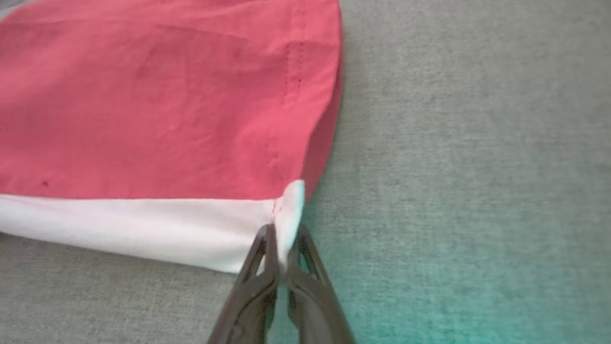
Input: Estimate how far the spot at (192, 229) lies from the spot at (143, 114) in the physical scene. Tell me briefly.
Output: 4.7cm or so.
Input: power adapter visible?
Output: No
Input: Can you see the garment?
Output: Yes
